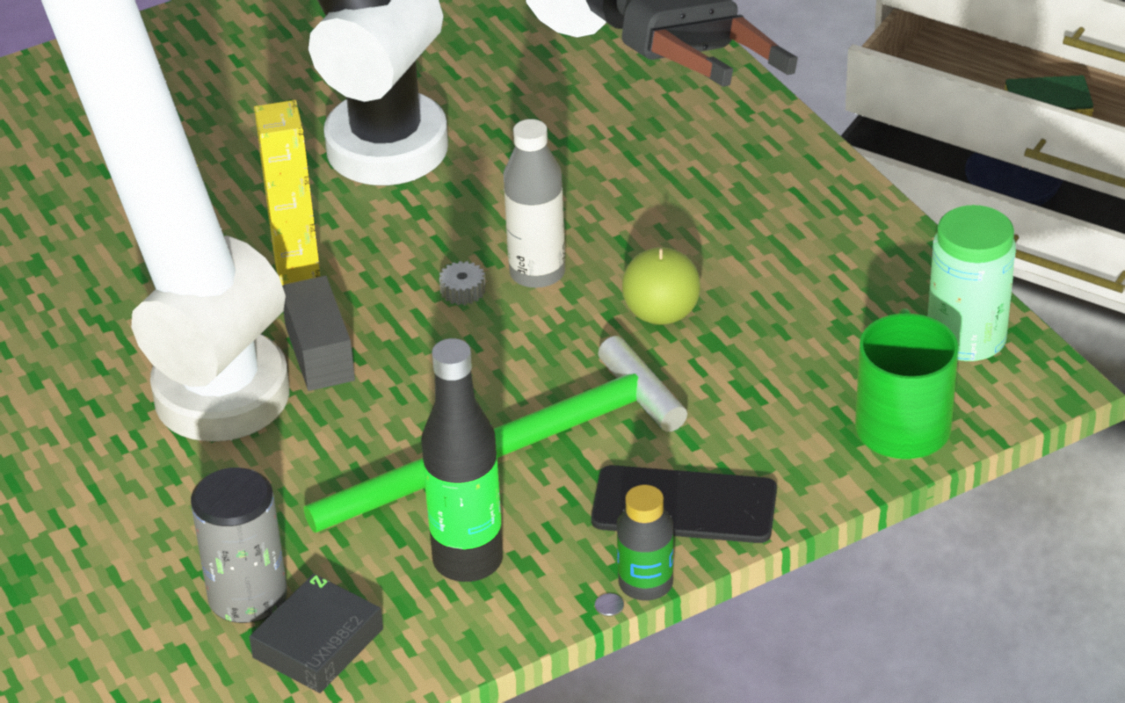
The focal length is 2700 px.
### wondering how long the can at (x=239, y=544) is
0.13 m.

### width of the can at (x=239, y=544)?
0.06 m.

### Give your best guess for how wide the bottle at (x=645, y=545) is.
0.04 m.

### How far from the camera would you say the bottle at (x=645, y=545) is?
2.18 m.

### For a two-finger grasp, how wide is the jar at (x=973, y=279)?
0.07 m.

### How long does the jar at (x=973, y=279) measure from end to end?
0.14 m.

